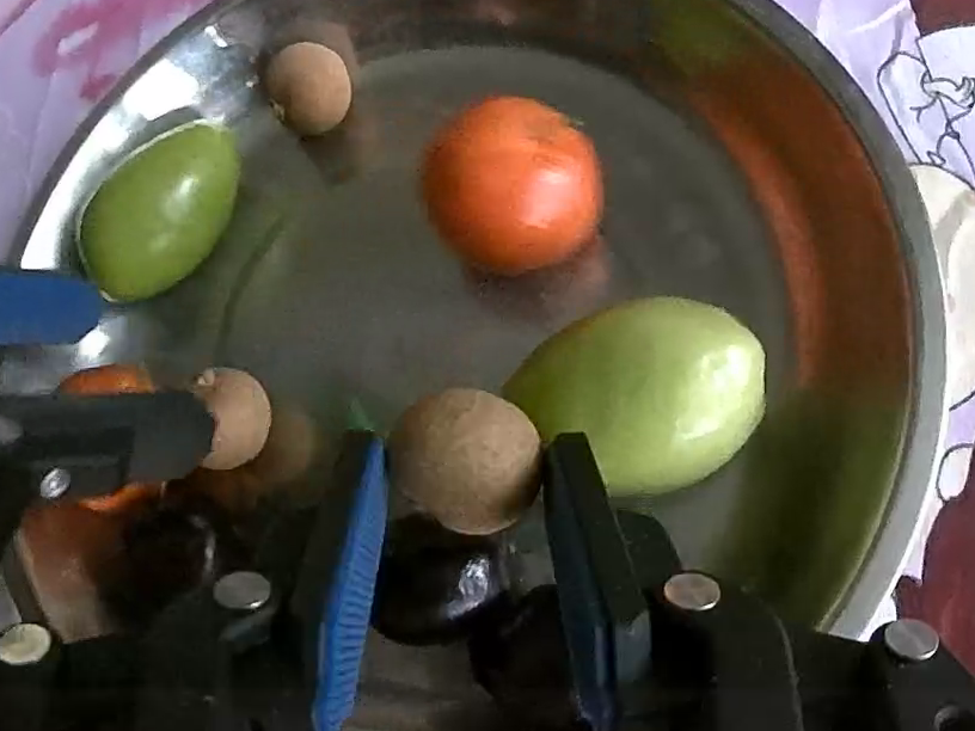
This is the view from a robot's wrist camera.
Question: Who is nearer to the camera, the metal bowl or the small brown fruit seen at <306, 78>?
Answer: The metal bowl

Question: Quick one: is the small brown fruit seen at <306, 78> under 1 centimetre wide? (Y/N)
Answer: N

